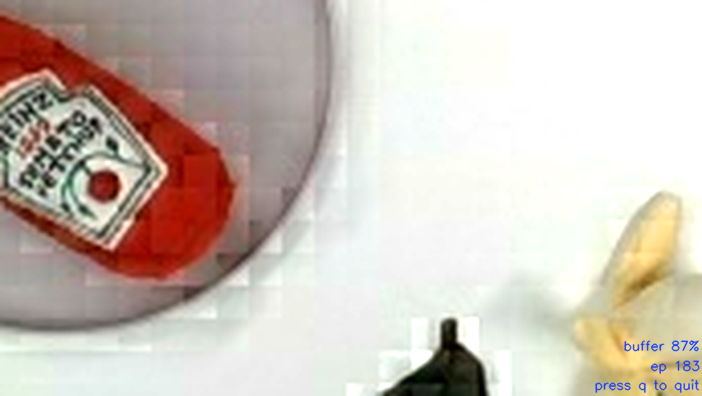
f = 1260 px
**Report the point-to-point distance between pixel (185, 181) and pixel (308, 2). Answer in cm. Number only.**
9.8

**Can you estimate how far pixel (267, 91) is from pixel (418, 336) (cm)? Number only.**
12.7

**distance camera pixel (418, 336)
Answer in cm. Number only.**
55.6

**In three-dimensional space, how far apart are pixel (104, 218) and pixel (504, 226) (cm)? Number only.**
17.2

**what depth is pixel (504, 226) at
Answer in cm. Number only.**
55.1

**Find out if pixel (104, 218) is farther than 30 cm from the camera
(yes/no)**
Yes.

